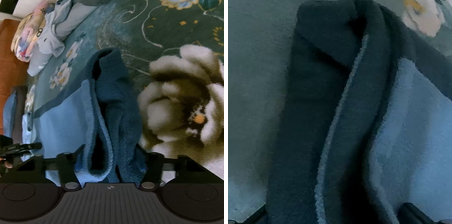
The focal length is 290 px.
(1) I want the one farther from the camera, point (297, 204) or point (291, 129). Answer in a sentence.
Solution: Comparing how far point (297, 204) and point (291, 129) are from the camera, the farther is point (291, 129).
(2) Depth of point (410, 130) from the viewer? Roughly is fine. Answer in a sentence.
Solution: Looking through the camera, point (410, 130) is about 156 millimeters away.
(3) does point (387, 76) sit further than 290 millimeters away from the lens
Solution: no
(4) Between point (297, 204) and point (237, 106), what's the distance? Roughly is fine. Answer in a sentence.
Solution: The Euclidean distance from point (297, 204) to point (237, 106) measures 61 millimeters.
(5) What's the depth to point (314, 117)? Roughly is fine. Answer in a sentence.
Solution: Point (314, 117) is at a depth of 150 millimeters.
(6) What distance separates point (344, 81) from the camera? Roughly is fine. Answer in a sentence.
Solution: The camera is separated from point (344, 81) by 157 millimeters.
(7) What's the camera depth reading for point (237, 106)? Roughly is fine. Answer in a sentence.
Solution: Point (237, 106) lies at roughly 149 millimeters from the camera.
